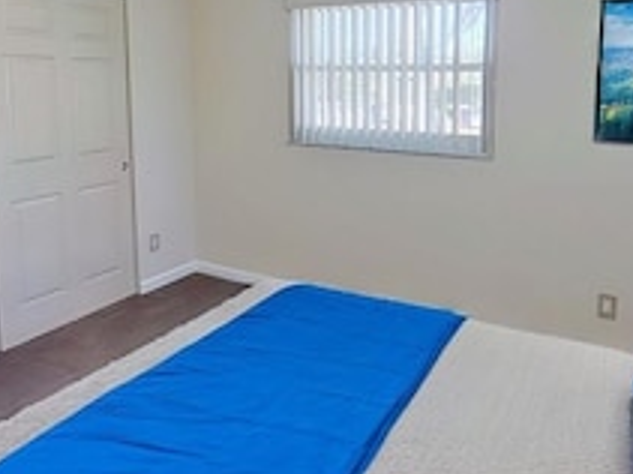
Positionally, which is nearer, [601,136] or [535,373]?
[535,373]

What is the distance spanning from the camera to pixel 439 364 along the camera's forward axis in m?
2.01

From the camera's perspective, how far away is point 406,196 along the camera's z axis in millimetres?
3556

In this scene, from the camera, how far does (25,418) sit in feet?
5.65

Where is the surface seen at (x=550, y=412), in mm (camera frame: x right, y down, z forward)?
(631, 442, 1744)

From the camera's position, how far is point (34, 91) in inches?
126

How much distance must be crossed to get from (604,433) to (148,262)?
3.12 metres

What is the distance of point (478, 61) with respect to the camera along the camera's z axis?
3123 millimetres

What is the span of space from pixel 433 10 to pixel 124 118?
2001mm

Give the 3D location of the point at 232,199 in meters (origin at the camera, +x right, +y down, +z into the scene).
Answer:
(-0.59, -0.32, 4.24)

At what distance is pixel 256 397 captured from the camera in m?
1.76

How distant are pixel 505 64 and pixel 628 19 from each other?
1.98 feet

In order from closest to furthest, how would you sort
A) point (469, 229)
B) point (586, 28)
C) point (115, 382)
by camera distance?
point (115, 382) < point (586, 28) < point (469, 229)

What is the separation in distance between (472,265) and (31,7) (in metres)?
2.77

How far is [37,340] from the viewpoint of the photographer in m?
3.48

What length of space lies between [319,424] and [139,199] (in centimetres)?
271

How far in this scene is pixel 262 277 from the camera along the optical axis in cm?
424

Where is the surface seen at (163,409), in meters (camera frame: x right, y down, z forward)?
(-0.40, 0.42, 1.69)

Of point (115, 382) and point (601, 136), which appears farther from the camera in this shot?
point (601, 136)

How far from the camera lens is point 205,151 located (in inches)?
169

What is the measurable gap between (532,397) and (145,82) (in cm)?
302

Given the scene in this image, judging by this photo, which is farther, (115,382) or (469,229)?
(469,229)

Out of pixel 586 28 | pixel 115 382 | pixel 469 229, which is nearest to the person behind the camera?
pixel 115 382
